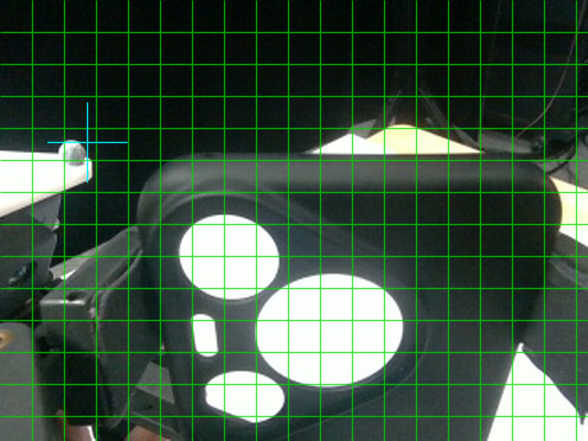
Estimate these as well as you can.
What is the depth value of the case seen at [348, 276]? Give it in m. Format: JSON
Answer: {"result_m": 0.074}
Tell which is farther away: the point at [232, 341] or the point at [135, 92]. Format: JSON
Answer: {"result": "point at [135, 92]"}
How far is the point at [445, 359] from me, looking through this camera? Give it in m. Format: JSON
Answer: {"result_m": 0.082}
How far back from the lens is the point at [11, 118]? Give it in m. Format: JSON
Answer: {"result_m": 0.858}
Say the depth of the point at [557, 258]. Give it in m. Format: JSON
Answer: {"result_m": 0.074}
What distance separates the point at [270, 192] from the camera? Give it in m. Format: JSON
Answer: {"result_m": 0.068}
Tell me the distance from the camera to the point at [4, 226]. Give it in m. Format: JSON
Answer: {"result_m": 0.114}
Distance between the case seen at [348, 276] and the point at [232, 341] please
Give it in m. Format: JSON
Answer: {"result_m": 0.027}
